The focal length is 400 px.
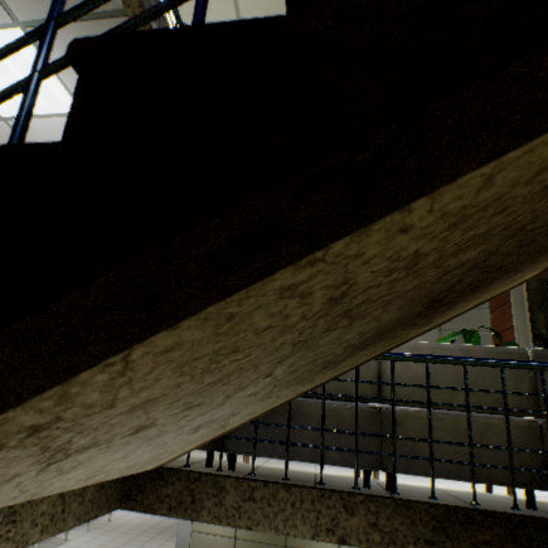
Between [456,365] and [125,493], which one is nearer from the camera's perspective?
[125,493]

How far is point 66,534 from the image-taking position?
10940 millimetres

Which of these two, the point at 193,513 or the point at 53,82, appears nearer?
the point at 193,513

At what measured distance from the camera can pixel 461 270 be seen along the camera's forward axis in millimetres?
1430

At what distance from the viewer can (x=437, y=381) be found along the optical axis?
10.4ft

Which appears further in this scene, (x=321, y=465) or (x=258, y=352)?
(x=321, y=465)

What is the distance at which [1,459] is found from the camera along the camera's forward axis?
0.82 meters

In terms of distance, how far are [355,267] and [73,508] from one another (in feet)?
7.53

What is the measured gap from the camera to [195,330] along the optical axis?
71 cm

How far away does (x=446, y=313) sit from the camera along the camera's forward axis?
245 cm

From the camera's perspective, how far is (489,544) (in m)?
2.46

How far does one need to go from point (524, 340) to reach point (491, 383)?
5399mm

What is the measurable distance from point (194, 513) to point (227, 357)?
223 cm

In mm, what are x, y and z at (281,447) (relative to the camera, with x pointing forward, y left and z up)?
(3056, -45, -1345)

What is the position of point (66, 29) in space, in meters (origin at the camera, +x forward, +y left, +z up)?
(3.25, 1.72, 2.00)

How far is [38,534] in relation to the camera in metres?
1.85

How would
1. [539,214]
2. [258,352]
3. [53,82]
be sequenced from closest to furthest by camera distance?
1. [258,352]
2. [539,214]
3. [53,82]

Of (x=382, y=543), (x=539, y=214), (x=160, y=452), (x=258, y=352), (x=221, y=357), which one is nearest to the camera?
(x=221, y=357)

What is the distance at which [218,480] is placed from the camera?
2.69m

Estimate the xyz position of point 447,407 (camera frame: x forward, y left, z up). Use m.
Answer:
(3.09, -1.27, -1.00)

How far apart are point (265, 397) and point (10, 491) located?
117 centimetres

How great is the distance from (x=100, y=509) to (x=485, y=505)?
8.32 ft

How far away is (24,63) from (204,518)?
4126 mm
